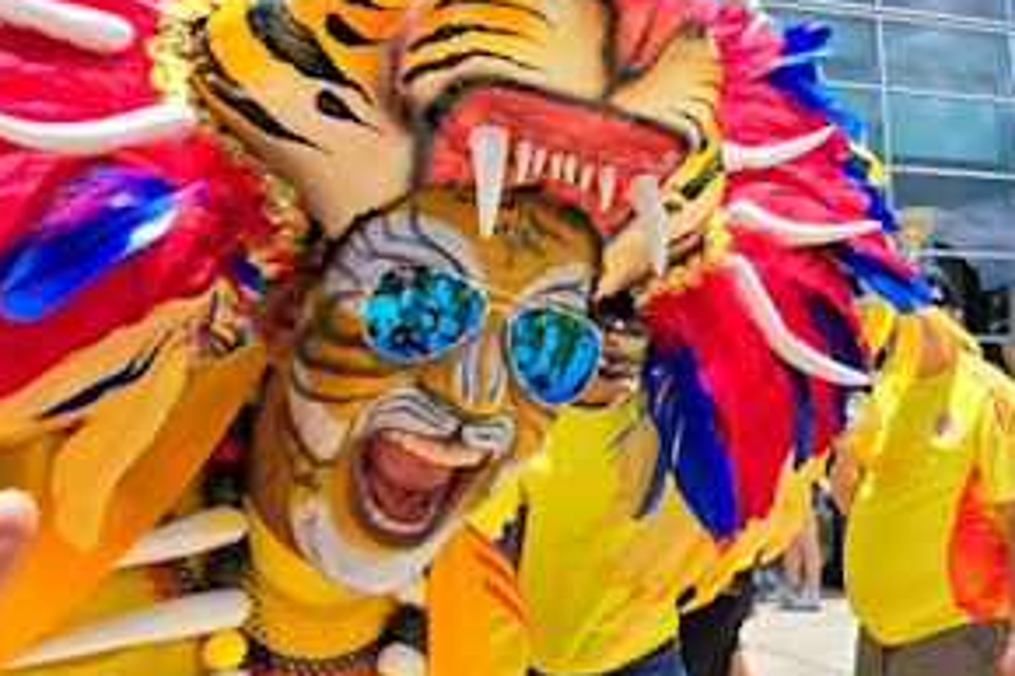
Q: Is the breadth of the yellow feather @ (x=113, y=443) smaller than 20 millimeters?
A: No.
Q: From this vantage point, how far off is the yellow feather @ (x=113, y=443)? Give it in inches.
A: Approx. 38.2 inches.
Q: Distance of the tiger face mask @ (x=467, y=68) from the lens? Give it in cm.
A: Approx. 94.3 centimeters.
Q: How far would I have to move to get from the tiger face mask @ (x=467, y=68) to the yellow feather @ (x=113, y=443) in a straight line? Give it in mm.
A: Approx. 338 millimeters.
